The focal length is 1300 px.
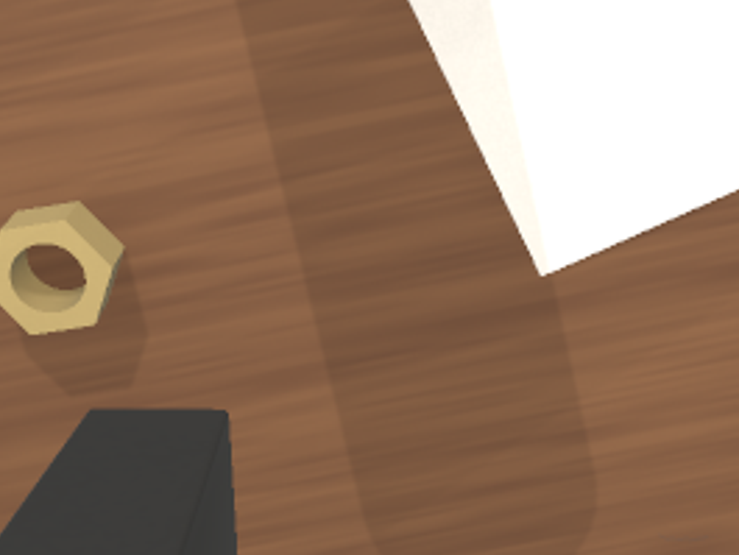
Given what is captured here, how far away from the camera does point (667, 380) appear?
0.237 m

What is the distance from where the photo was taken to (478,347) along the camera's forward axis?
23.6 centimetres

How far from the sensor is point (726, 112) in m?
0.217

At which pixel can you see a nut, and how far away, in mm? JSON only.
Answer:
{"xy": [37, 294], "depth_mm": 229}

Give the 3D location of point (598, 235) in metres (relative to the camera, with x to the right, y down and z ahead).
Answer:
(0.040, -0.007, 0.226)

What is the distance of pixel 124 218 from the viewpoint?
9.00 inches

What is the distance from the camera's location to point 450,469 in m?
0.245

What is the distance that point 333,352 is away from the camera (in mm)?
237

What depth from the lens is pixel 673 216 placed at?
225 millimetres

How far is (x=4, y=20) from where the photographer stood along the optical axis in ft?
0.709
